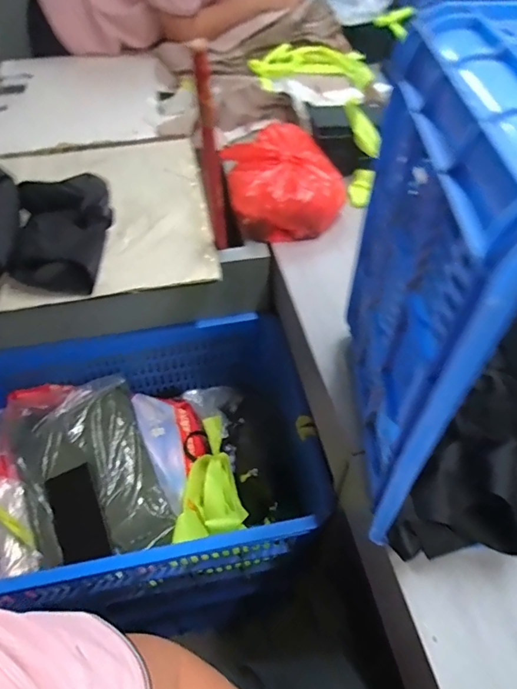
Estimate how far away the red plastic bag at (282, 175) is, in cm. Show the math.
Edge pixels: (226, 182), (344, 182)
Real size: about 21.5 cm
Size in the image = 344 - 226 = 118 px
Focal length: about 470 px
Distance = focal length * real size / size in the image = 470 * 21.5 / 118 = 85.6 cm
